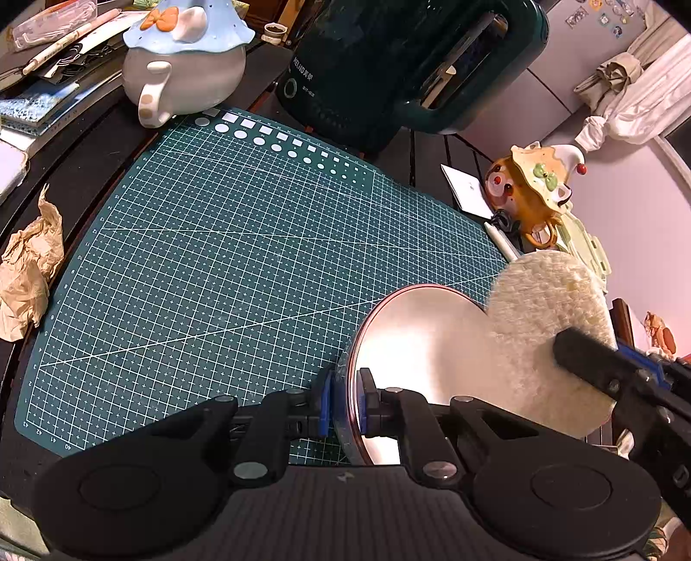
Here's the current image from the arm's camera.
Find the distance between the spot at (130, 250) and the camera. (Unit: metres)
roughly 0.158 metres

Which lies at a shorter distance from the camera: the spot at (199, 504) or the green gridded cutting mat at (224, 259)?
the spot at (199, 504)

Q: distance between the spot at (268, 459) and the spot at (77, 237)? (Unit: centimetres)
roughly 18.6 centimetres

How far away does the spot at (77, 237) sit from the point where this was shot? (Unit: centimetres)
roughly 14.5 centimetres

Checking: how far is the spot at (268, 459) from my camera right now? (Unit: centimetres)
roughly 6.3 centimetres

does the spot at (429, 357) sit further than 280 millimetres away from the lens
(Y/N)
N

